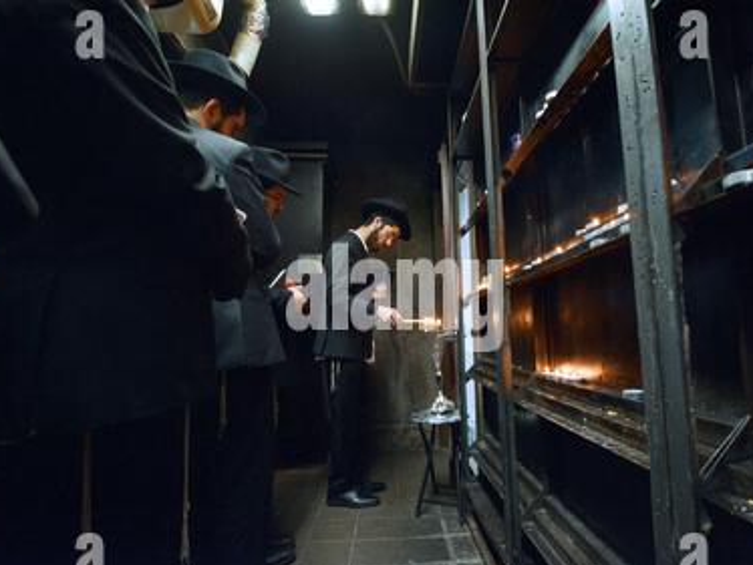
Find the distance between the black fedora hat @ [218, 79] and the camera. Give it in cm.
Its depth is about 147.3 centimetres.
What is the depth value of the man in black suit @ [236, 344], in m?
I'd say 1.368 metres.
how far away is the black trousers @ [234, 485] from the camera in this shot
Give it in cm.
Estimated at 144.5 centimetres.
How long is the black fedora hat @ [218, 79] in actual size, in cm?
Around 34.1 centimetres, longest side.
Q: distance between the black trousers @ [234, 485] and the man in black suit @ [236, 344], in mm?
About 456 millimetres apart.
